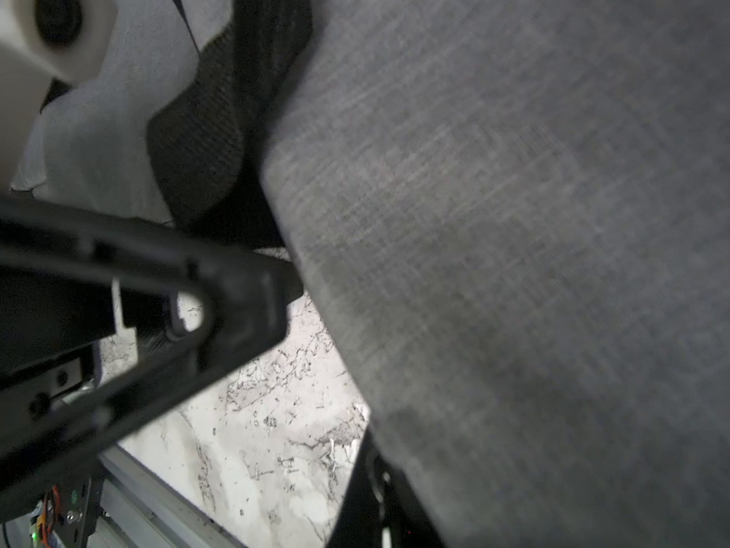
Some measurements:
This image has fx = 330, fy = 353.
Q: Order point [263, 427] and point [351, 480] by distance to the camera: which is closest?
A: point [351, 480]
Q: what is distance of point [238, 401] to the camera
Give it in cm. No need to be exact.
A: 23
Q: Now determine: point [167, 459] or point [603, 125], which is farther from the camera?
A: point [167, 459]
Q: Distance, point [351, 480] to point [603, 125] (cm)? No need to be exact.
A: 9
Q: Estimate how far from the lens point [294, 415] is. Give it in cm. No need to be exact.
A: 20
